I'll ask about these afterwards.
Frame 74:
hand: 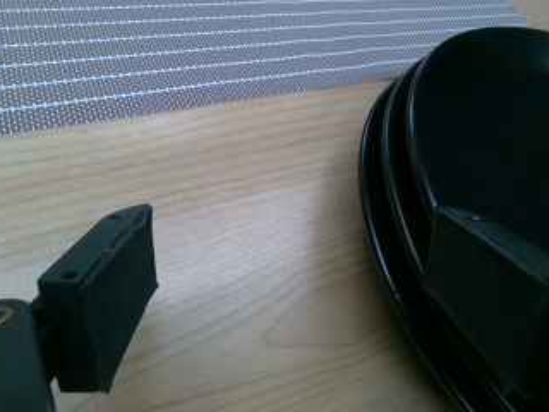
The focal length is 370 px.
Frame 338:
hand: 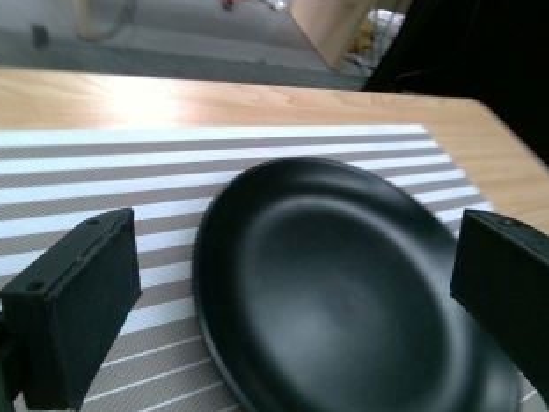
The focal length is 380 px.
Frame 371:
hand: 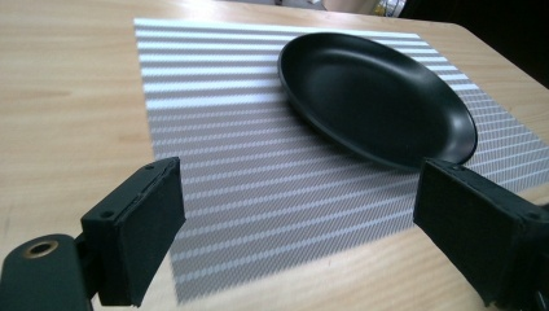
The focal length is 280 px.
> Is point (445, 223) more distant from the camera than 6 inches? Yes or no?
No
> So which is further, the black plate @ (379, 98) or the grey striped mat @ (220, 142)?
black plate
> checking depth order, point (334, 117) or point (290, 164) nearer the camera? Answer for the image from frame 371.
point (290, 164)
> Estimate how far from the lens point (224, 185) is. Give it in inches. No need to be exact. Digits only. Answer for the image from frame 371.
8
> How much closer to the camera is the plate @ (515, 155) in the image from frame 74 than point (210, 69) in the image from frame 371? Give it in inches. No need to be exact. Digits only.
4
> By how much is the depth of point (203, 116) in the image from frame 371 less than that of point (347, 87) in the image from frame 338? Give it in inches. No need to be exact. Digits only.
64
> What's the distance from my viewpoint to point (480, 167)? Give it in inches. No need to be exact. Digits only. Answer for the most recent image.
12
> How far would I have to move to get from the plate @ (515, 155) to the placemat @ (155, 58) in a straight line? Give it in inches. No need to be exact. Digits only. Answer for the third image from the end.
7
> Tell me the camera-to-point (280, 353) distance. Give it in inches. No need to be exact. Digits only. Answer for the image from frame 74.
5
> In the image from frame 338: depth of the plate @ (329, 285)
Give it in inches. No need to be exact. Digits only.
10
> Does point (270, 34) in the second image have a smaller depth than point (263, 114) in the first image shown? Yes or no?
No
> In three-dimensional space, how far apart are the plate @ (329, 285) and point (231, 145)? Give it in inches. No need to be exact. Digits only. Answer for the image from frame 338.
5
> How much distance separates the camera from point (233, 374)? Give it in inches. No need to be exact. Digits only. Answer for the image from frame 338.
7
